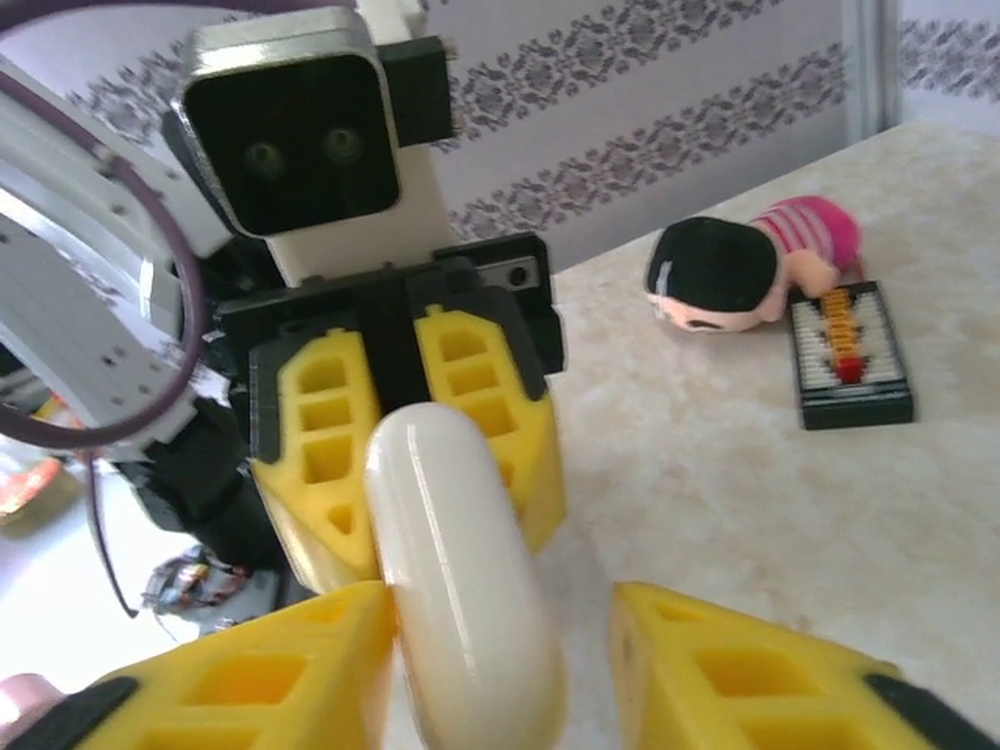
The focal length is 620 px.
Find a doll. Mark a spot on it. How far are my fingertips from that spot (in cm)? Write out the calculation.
Where the fingertips would meet: at (504, 613), depth ≈ 9.3 cm
Doll: at (721, 274), depth ≈ 46.3 cm
Forward = object depth − fingertip depth = 46.3 − 9.3 = 37.0 cm
Right of the fingertips ≈ 16.6 cm
Down from the fingertips ≈ -11.6 cm
Total distance = √(forward² + right² + down²) = √(37.0² + 16.6² + (-11.6)²) = 42.2 cm
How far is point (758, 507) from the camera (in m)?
0.384
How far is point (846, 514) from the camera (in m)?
0.357
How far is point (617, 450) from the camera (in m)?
0.468
